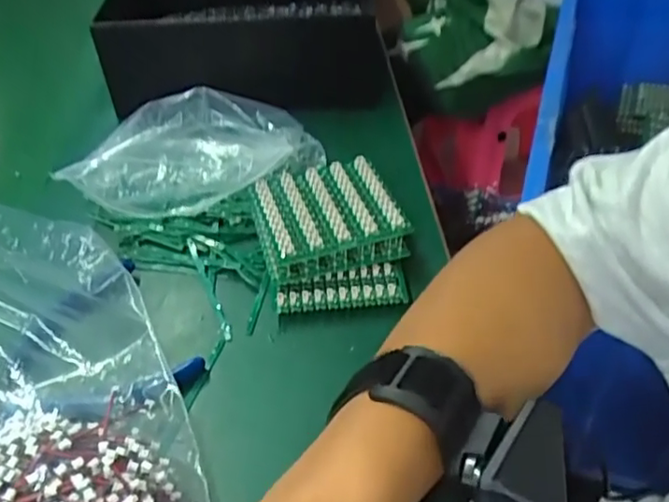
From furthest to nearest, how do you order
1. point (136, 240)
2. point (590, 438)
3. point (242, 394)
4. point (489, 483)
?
point (590, 438), point (136, 240), point (242, 394), point (489, 483)

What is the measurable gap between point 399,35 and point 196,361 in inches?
35.29

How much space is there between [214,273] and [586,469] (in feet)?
1.626

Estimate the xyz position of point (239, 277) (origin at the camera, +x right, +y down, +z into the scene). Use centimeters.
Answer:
(-6.2, 1.7, 40.6)

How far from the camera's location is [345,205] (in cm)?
41.3

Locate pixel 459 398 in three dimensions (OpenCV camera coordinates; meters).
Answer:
(0.050, 0.059, 0.247)

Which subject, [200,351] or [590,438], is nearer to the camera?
[200,351]

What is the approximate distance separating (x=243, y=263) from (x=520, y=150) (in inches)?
55.96

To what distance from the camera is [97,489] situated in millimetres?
268

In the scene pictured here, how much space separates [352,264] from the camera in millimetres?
386

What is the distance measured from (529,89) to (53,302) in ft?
3.533

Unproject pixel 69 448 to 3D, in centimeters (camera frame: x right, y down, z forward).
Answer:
(-11.8, 8.8, 27.6)

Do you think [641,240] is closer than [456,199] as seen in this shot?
Yes

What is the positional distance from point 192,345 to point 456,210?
64.7 cm

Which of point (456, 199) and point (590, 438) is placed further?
point (456, 199)

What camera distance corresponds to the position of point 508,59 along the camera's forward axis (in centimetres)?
115.7

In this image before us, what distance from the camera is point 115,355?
356 millimetres

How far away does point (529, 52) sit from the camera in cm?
116.4

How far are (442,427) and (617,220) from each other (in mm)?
138

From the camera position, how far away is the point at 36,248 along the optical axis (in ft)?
1.138

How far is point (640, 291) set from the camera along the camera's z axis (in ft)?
0.987

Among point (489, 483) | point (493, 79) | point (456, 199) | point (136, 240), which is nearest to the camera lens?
point (489, 483)

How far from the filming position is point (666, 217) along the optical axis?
0.911 feet
